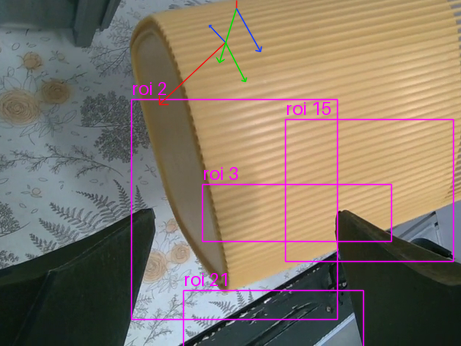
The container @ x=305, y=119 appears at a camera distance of 18.4cm.
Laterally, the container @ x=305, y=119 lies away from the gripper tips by 3.4cm right.
